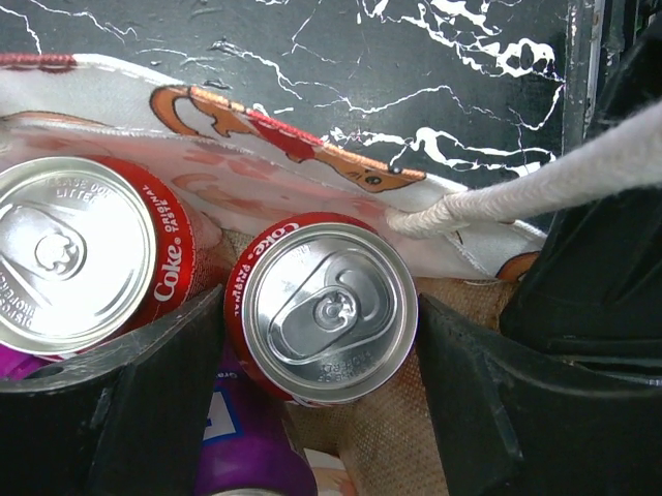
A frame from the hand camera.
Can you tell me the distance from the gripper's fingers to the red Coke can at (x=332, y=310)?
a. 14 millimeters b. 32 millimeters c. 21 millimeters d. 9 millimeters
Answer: b
